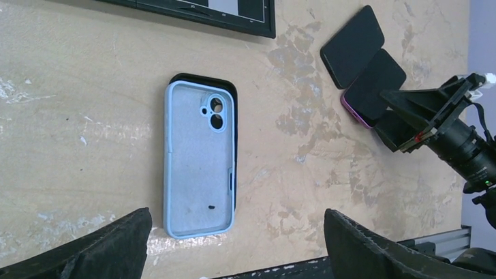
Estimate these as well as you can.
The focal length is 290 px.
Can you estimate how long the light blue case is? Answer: 15.2 centimeters
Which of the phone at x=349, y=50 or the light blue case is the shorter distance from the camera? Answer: the light blue case
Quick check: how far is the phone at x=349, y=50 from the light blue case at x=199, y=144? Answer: 29.2 centimeters
